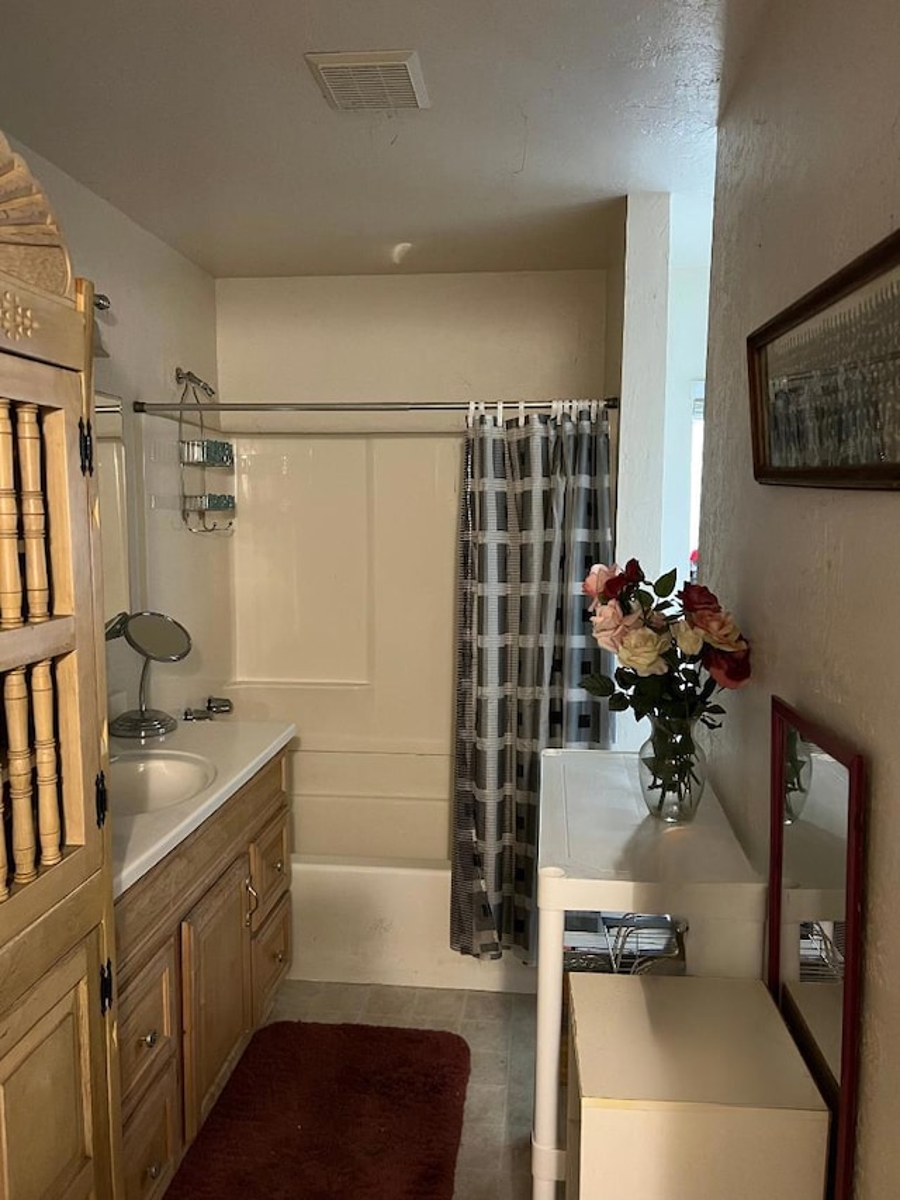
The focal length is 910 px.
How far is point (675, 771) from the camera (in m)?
1.79
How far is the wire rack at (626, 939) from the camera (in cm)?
201.8
